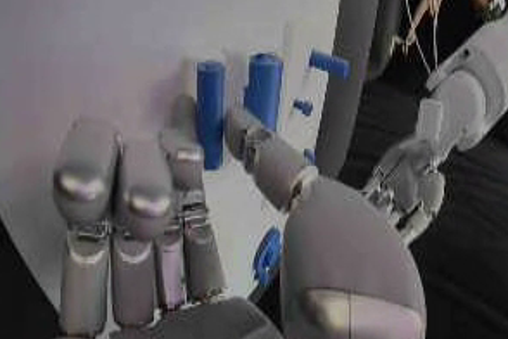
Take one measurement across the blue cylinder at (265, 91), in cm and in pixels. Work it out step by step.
Real size ≈ 2.4 cm
Edges: (246, 89), (281, 93)
Apparent size = √((281 − 246)² + (93 − 89)²) = 35 px
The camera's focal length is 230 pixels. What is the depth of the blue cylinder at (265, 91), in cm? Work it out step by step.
Distance = focal length × real size / apparent size = 230 × 2.4 / 35 = 15.8 cm
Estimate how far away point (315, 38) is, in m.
0.25
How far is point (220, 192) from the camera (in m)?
0.20
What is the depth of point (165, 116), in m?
0.13
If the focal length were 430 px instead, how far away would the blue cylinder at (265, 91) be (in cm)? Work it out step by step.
Distance = focal length × real size / apparent size = 430 × 2.4 / 35 = 29.5 cm
